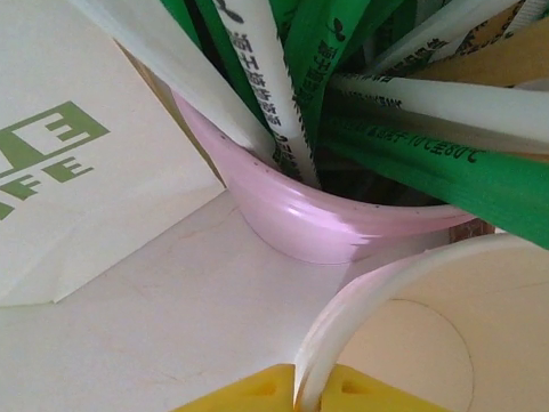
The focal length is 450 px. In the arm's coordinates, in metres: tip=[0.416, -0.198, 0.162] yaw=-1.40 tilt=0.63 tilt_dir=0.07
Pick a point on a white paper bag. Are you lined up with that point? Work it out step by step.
White paper bag: at (65, 166)
Going straight down, the gripper lands at: (289, 337)
Gap right in the picture ≈ -0.069 m
Gap up in the picture ≈ 0.059 m
Picture right, in the arm's axes = (cos(yaw), sin(yaw)) = (cos(-1.40), sin(-1.40)) = (0.170, -0.985)
Picture up, in the arm's axes = (-sin(yaw), cos(yaw)) = (0.985, 0.170)
Move = gap right * picture right + gap up * picture up = -0.069 * (0.170, -0.985) + 0.059 * (0.985, 0.170) = (0.046, 0.078) m
Goal = tip + move = (0.416, -0.198) + (0.046, 0.078) = (0.462, -0.120) m
Length of the move = sqrt(0.046^2 + 0.078^2) = 0.091 m
Lined up (within 0.02 m)? 0.091 >= 0.02, so no
